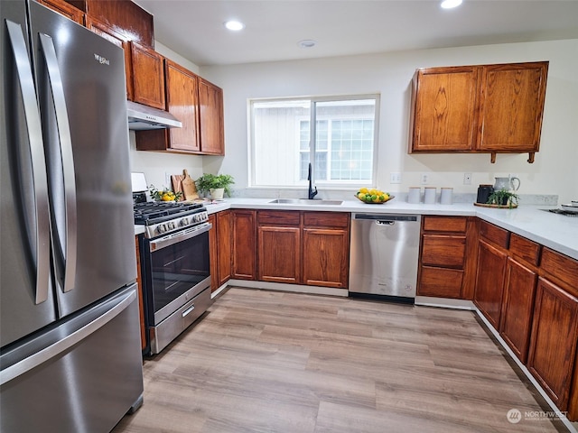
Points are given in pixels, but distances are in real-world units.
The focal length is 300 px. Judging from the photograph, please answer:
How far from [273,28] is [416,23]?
121cm

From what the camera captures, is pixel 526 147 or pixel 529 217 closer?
pixel 529 217

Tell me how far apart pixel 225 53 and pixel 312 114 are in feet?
3.73

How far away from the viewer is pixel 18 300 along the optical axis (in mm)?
952

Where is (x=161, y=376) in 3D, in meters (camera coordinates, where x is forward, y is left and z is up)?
(1.87, 0.79, -0.99)

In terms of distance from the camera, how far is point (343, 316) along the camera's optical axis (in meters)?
2.63

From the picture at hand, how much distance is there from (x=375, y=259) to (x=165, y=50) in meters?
2.95

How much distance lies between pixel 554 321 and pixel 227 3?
286 cm

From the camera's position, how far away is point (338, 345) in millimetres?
2182

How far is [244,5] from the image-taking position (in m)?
2.25

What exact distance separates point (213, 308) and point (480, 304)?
2328 millimetres

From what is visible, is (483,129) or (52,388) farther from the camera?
(483,129)

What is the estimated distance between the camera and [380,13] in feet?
7.77

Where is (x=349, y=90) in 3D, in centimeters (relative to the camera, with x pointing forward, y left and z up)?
(332, -67, 139)

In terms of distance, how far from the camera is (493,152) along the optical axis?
9.57 feet

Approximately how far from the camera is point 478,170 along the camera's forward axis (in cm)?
313

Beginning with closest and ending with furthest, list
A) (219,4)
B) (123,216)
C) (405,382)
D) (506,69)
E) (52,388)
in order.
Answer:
(52,388) → (123,216) → (405,382) → (219,4) → (506,69)

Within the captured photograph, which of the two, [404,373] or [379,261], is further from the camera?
[379,261]

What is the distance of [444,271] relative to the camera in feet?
9.05

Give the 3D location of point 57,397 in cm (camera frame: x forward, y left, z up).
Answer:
(109, 84, -66)

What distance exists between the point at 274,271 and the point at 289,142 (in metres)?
1.58

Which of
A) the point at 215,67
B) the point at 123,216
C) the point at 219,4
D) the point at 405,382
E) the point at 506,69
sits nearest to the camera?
the point at 123,216

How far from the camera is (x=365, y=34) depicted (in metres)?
2.75
